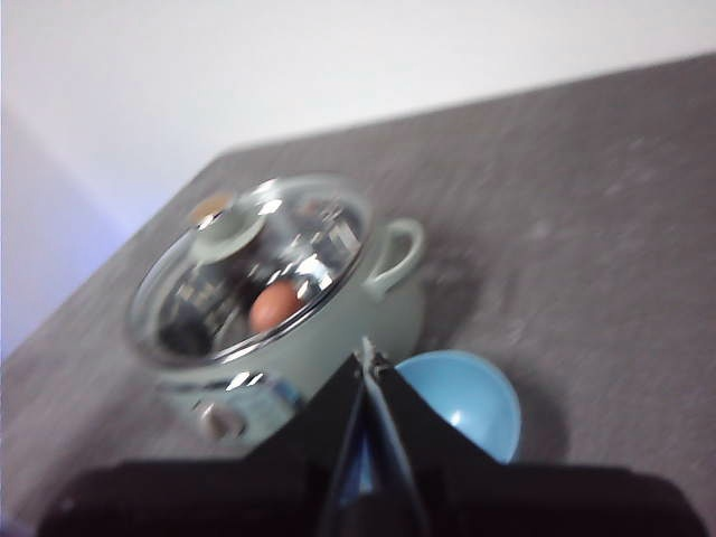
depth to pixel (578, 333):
0.415 m
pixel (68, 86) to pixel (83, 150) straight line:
0.222 m
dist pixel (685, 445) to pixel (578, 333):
0.113 m
